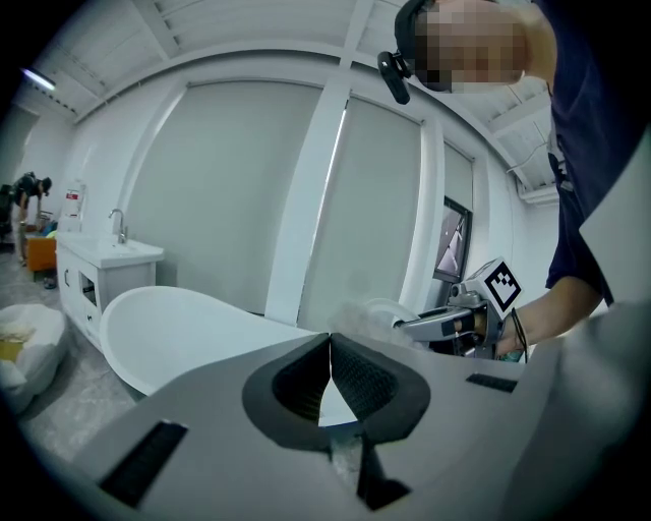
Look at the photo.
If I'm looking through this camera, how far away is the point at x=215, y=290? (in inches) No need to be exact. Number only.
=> 37
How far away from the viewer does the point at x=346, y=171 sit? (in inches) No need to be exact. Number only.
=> 41
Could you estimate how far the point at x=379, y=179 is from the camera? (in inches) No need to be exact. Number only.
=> 42
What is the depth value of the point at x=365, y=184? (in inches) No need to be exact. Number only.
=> 42
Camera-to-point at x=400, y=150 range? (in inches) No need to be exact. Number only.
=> 43
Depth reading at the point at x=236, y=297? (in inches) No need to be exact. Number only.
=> 38
